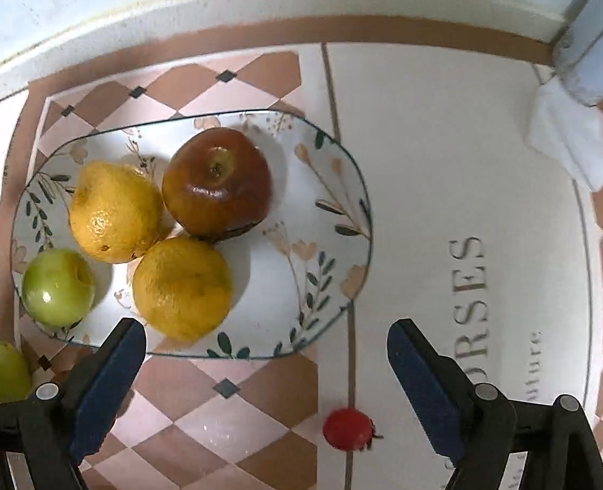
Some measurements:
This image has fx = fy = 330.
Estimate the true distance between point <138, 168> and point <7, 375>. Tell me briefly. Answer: It comes to 20.6 cm.
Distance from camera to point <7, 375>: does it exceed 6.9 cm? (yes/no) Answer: Yes.
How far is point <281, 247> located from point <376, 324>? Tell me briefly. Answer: Estimated: 8.0 cm.
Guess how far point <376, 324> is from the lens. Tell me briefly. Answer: Its depth is about 21.1 cm.
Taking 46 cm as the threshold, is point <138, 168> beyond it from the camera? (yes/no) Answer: No.
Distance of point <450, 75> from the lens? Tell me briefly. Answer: That's 24.1 cm.
